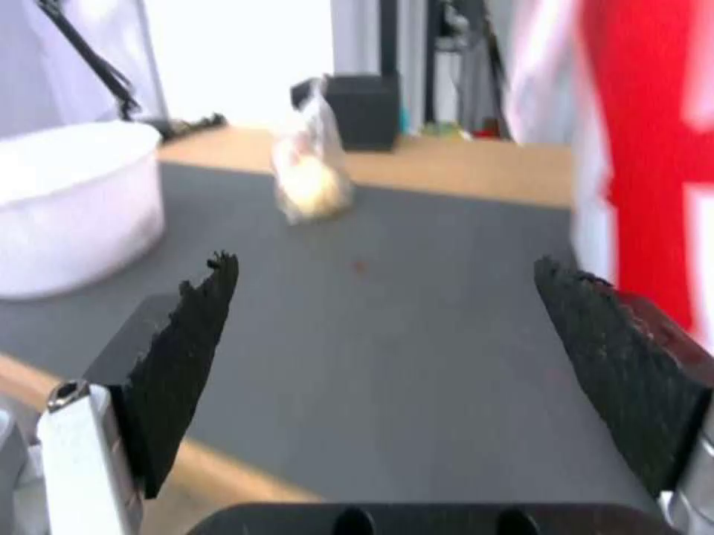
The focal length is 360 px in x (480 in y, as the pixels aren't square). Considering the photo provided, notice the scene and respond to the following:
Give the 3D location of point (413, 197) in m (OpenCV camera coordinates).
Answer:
(0.085, -0.083, 0.565)

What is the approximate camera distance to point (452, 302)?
1.245 feet

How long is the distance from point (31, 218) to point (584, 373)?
0.44 meters

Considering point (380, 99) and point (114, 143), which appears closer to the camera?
point (114, 143)

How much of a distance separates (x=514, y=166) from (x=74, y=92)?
1258 millimetres

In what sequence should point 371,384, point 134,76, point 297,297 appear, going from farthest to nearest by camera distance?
1. point 134,76
2. point 297,297
3. point 371,384

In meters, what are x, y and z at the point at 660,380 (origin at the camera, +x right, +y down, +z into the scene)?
(0.065, 0.018, 0.078)

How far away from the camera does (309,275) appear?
42.7 cm

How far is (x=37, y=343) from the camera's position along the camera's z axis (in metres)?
0.36

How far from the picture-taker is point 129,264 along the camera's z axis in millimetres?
454

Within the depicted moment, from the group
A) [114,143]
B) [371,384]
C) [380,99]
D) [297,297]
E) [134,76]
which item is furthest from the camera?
[134,76]

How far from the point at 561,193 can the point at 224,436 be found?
0.54 meters

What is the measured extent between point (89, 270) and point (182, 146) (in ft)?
1.60

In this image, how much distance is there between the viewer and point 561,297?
0.11 m

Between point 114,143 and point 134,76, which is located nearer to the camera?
point 114,143

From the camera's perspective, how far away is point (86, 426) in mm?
66

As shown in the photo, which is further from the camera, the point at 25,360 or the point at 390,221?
the point at 390,221

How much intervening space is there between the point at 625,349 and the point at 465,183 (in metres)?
0.54

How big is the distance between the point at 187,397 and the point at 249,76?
0.92m

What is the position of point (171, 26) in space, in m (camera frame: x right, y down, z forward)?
(-0.485, -0.471, 0.932)

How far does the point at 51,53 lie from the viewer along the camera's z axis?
107.5 cm

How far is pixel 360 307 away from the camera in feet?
1.25

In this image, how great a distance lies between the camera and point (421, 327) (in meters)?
0.35
